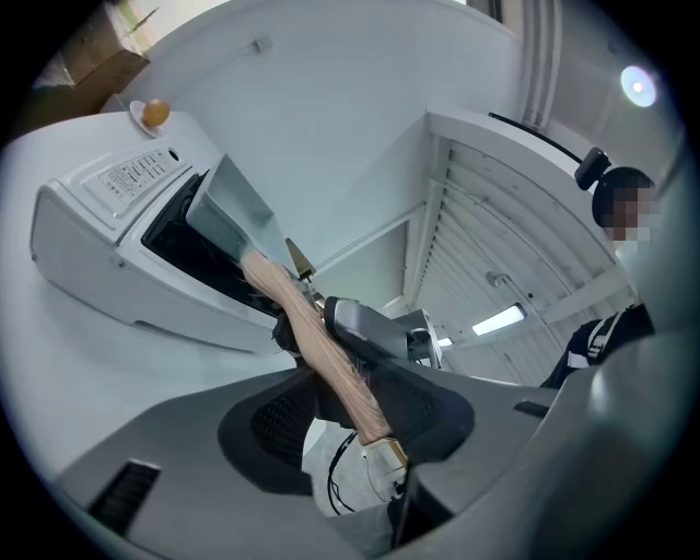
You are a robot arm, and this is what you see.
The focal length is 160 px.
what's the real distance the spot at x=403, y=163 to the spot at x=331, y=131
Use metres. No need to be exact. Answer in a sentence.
The estimated distance from the spot at x=331, y=131 to the spot at x=403, y=163 is 0.8 m.
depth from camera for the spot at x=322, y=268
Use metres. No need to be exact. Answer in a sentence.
The camera is separated from the spot at x=322, y=268 by 2.0 m.
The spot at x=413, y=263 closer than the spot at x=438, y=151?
no
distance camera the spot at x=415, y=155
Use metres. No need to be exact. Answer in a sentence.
The camera sees the spot at x=415, y=155 at a depth of 1.4 m.
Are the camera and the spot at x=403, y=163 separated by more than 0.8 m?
yes
